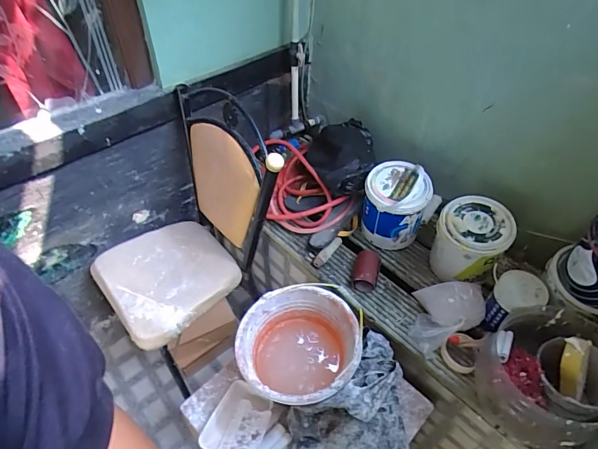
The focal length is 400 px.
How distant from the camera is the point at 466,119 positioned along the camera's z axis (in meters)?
1.05

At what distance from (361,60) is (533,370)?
893mm

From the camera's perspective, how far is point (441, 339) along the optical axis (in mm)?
951

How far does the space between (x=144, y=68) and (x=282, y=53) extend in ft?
1.25

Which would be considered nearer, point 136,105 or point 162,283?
point 136,105

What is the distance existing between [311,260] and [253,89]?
55.7cm

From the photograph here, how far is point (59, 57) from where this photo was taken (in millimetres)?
904

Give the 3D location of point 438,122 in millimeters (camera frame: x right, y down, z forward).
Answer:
(391, -286, 1113)

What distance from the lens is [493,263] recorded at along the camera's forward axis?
3.263 feet

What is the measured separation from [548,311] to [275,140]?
86.8cm

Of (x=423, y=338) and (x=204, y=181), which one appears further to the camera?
(x=204, y=181)

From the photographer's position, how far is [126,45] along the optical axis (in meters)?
0.93

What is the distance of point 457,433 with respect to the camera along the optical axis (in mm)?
1018

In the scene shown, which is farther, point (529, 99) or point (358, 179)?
point (358, 179)

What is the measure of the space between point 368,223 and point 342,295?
0.938 feet

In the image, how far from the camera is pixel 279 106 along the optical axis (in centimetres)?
132.8

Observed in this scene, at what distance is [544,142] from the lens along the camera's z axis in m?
0.97

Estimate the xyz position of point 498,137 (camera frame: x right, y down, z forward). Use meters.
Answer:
(0.515, -0.225, 1.024)

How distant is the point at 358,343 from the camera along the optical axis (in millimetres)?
884

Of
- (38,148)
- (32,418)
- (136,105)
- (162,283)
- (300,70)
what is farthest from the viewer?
(300,70)

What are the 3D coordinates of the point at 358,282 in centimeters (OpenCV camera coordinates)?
(16.1, 15.7, 107.9)

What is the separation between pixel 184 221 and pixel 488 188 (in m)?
0.93

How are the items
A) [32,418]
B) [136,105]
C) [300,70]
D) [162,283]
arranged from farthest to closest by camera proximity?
[300,70]
[162,283]
[136,105]
[32,418]
